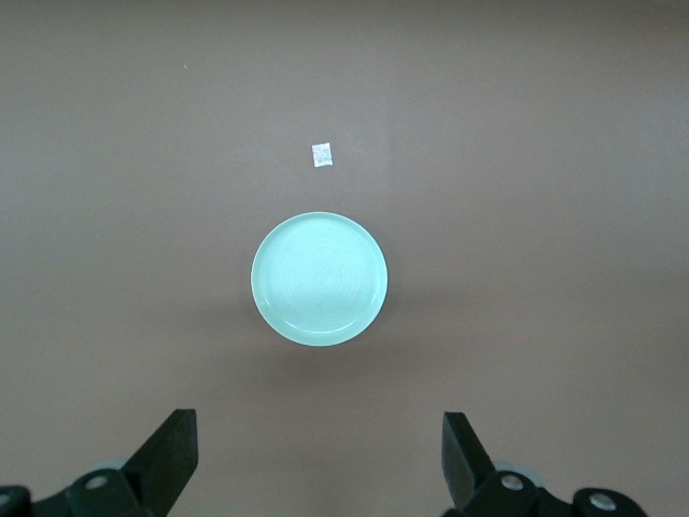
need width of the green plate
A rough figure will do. 187 mm
